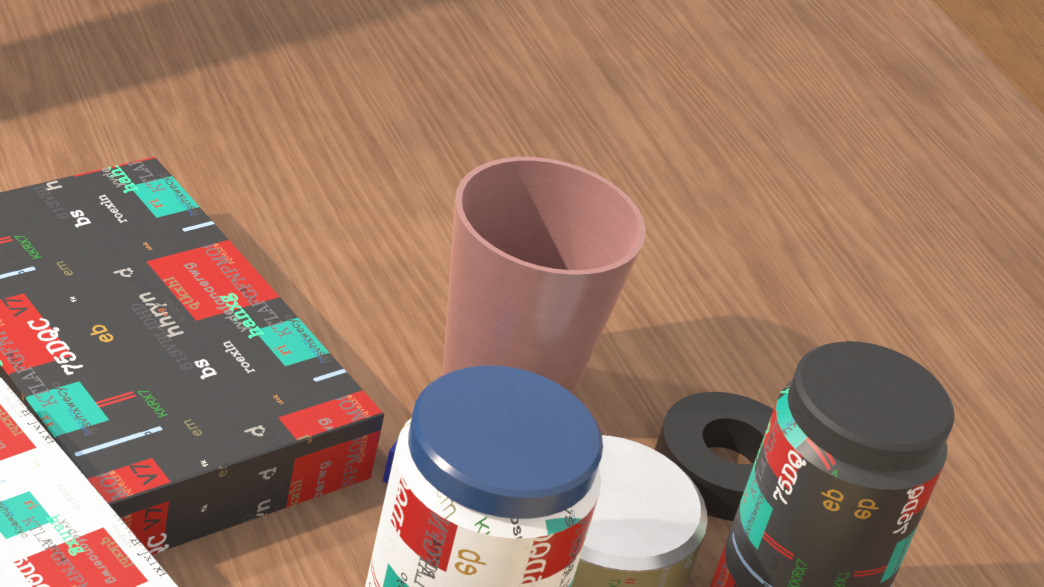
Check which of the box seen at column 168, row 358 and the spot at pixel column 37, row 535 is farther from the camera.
box seen at column 168, row 358
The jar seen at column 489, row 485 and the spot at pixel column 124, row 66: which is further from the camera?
spot at pixel column 124, row 66
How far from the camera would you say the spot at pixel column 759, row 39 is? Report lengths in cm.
136.9
